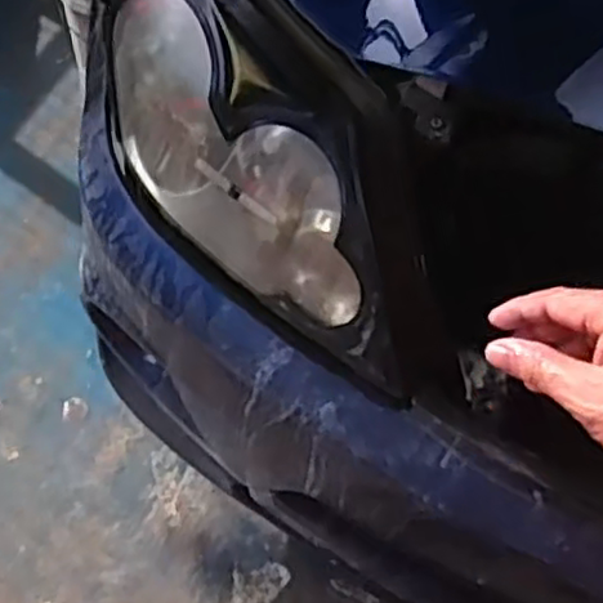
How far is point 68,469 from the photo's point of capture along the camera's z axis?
1.63 metres

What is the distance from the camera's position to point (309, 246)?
0.76m

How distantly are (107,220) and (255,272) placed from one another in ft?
0.62

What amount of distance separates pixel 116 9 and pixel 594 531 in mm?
647

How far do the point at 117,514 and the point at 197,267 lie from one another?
3.071 ft

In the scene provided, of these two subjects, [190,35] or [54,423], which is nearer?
[190,35]

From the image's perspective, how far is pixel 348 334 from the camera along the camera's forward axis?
0.75 metres

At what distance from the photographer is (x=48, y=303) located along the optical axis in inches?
72.18

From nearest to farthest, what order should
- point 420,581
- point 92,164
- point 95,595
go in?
1. point 92,164
2. point 420,581
3. point 95,595

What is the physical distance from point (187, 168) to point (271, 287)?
0.14 m

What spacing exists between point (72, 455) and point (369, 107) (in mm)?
1168

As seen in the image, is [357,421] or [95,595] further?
[95,595]

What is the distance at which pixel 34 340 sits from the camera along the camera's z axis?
177.7 centimetres

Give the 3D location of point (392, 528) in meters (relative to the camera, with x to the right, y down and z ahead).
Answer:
(0.090, 0.228, 0.911)

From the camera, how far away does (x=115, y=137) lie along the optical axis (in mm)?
857

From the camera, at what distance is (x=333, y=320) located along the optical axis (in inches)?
30.19

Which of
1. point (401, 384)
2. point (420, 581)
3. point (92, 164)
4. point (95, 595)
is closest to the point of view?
point (401, 384)

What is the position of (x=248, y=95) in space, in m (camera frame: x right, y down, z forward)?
(-0.046, -0.179, 0.710)

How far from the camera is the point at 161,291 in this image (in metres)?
0.84

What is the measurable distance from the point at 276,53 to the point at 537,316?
0.35 metres

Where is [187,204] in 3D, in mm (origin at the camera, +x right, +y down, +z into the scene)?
(-115, -98, 827)

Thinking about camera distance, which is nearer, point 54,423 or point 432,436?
point 432,436

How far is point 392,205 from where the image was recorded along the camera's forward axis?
0.72 metres
